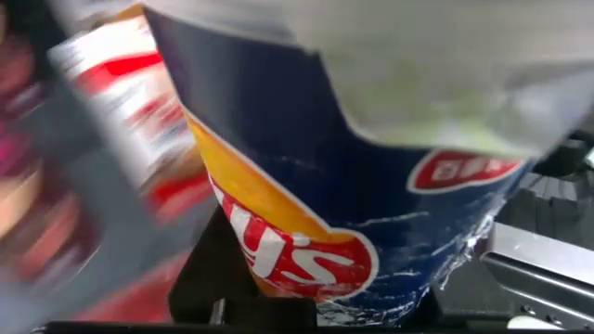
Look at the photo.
* **depth of pixel x=89, y=298 (inches):** 8.2
* **line length pixel x=97, y=283 to pixel x=89, y=298 (inches):** 0.4
* **range to pixel x=97, y=283 (inches):** 8.4
